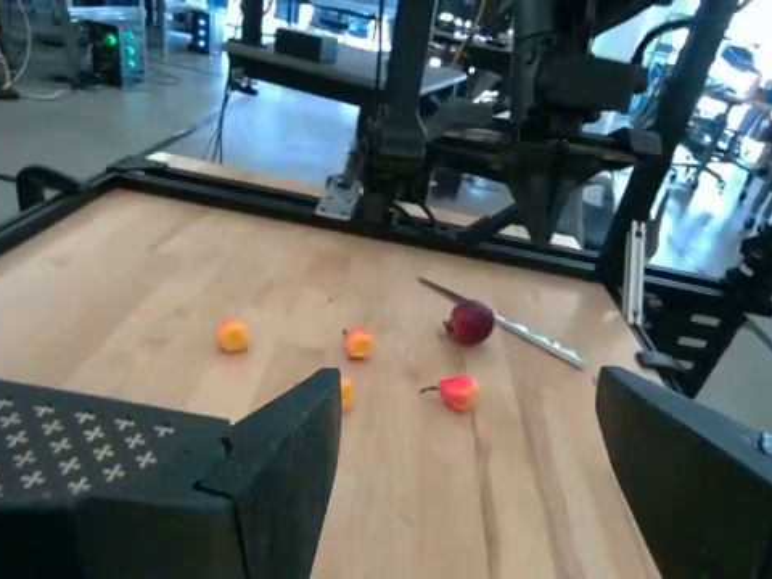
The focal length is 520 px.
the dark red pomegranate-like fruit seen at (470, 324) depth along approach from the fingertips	412 millimetres.
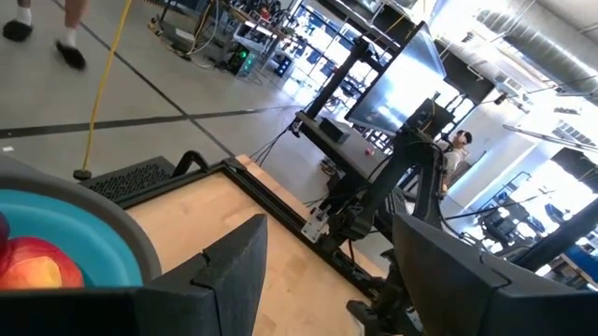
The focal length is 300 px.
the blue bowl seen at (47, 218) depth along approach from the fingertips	131 millimetres.
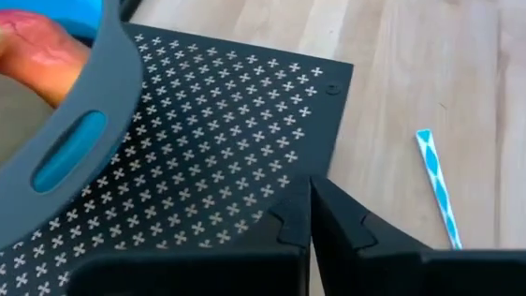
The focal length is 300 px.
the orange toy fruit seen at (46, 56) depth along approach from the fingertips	70 millimetres.
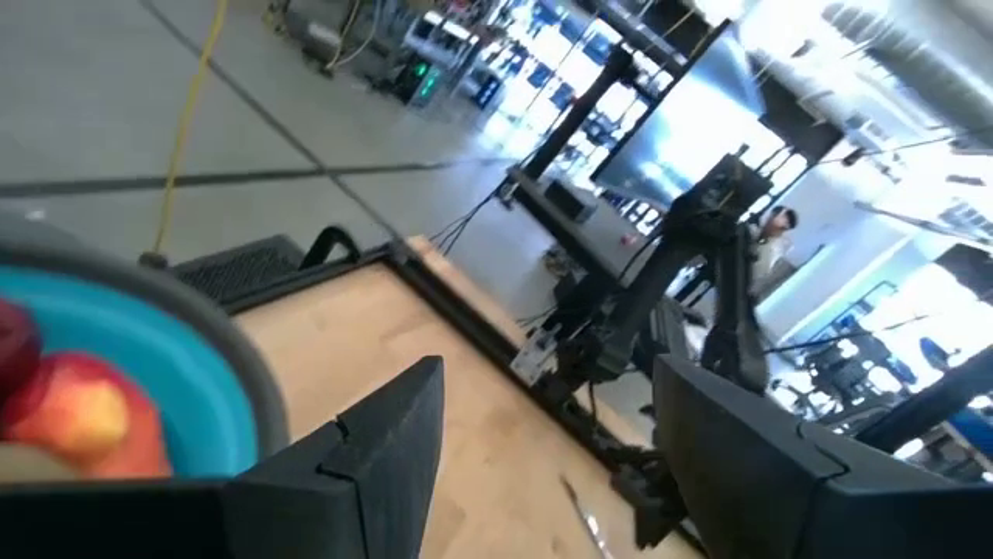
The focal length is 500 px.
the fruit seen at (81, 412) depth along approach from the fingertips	86 millimetres.
